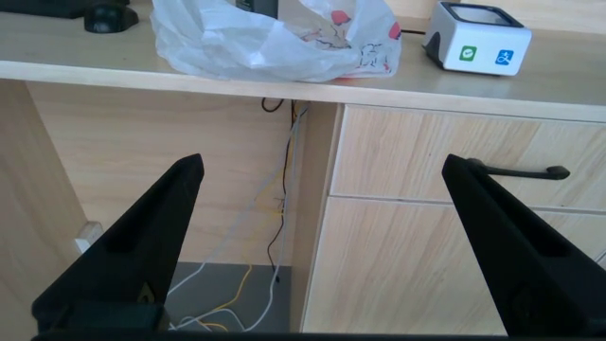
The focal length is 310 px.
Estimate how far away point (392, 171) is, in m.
0.416
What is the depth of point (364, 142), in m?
0.388
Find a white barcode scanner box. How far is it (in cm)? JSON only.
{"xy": [476, 42], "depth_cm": 36.8}
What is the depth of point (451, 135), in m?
0.385
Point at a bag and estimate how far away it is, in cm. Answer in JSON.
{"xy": [220, 42], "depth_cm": 23.3}
